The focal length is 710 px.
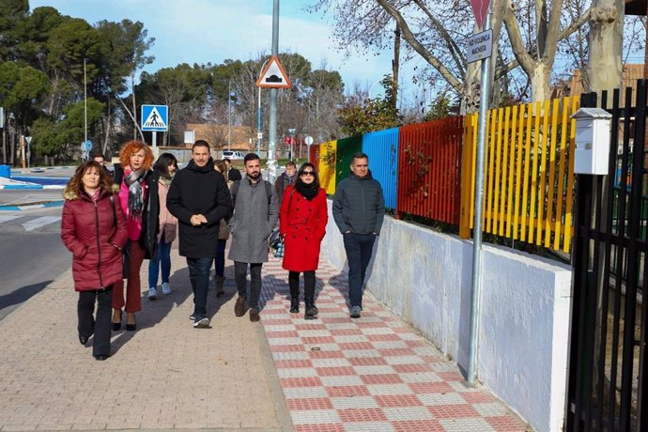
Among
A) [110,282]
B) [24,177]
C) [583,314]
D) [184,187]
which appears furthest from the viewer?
[24,177]

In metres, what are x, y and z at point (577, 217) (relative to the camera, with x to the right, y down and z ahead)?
(1.49, 0.01, 4.21)

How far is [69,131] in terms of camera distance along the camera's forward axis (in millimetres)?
67562

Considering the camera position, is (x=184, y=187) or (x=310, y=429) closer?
(x=310, y=429)

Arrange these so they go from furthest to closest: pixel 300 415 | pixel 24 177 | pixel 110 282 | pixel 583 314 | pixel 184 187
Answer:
pixel 24 177 → pixel 184 187 → pixel 110 282 → pixel 300 415 → pixel 583 314

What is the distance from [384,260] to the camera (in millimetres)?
8758

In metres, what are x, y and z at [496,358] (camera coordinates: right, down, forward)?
(1.27, 1.05, 5.25)

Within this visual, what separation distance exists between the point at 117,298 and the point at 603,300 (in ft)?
16.0

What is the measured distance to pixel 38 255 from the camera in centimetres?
1303

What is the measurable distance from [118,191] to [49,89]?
209ft

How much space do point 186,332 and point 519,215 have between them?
369cm

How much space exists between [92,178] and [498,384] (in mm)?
3722

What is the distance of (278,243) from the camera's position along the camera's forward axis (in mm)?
13281

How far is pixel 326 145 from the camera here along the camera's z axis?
43.5ft

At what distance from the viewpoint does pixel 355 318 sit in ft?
26.3

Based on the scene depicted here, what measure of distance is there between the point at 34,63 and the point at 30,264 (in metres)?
64.2

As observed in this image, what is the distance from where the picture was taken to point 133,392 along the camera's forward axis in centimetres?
525

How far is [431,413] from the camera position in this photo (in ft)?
16.1

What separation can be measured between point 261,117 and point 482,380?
1718 inches

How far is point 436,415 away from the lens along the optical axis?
488 cm

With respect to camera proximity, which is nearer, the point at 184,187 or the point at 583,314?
the point at 583,314

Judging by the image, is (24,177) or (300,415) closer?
(300,415)

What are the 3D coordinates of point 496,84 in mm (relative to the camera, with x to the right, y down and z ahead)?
(3791, -2882, 15719)
